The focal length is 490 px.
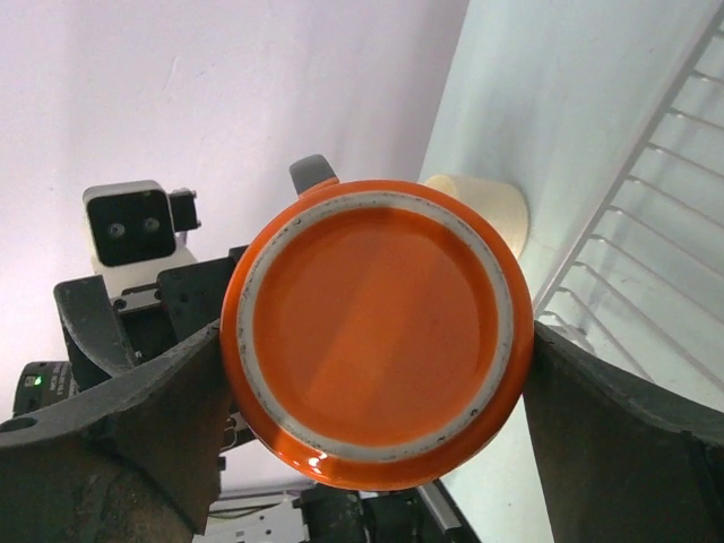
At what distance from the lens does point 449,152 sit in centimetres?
62.3

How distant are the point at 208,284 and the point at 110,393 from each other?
178 mm

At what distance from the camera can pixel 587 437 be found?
9.4 cm

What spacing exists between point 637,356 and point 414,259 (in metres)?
0.31

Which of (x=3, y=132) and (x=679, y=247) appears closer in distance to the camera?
(x=679, y=247)

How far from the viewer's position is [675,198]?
340 millimetres

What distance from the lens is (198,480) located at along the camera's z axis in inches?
4.39

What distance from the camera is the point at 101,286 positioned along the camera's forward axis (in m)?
0.24

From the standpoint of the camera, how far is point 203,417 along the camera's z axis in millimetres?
114

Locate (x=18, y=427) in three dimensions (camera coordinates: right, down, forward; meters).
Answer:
(-0.051, 0.023, 0.075)

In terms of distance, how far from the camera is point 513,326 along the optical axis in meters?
0.12

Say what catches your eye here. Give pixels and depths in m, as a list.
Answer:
- cup [376,328]: 0.123 m

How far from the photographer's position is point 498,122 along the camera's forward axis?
1.765 feet

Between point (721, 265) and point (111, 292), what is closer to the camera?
point (111, 292)

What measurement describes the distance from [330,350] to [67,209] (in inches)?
24.62

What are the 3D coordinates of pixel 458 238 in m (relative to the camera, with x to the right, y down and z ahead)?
(0.024, -0.008, 0.122)

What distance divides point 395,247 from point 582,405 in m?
0.06

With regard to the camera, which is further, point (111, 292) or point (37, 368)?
point (37, 368)
